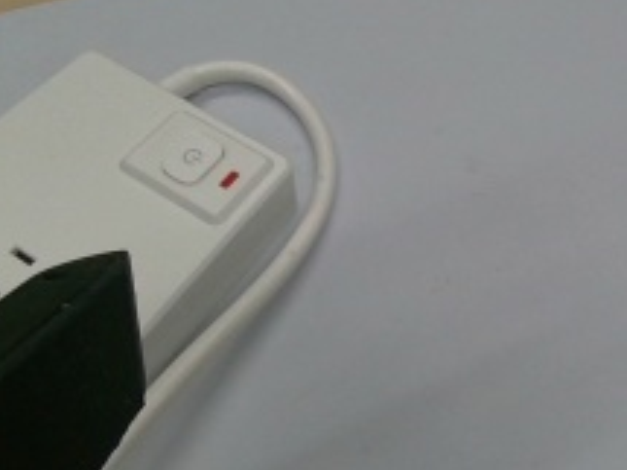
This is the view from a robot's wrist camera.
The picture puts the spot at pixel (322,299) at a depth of 20.1 cm.
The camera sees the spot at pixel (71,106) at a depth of 21.5 cm.
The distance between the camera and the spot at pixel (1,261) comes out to 18.4 cm.
